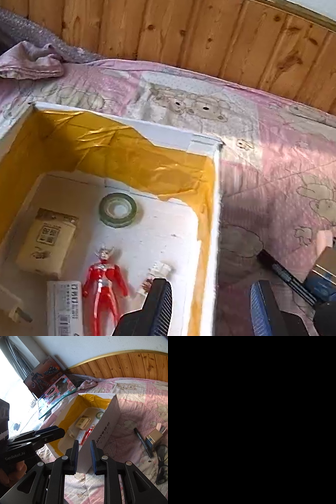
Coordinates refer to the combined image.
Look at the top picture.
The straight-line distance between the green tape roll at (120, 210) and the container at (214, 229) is 17.5 centimeters.
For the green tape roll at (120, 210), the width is 5.0 centimeters.
